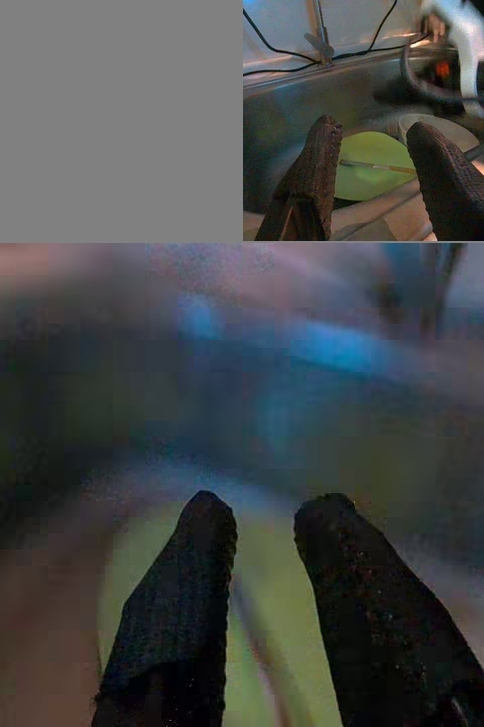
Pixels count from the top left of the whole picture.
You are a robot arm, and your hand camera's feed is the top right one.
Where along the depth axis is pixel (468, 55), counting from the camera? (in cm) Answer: 15.9 cm
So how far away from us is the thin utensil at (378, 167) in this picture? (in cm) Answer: 39.5 cm
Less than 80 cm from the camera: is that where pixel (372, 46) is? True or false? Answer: True
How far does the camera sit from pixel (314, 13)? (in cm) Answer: 44.9 cm
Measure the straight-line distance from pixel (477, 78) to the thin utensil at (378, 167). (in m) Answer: 0.269 m
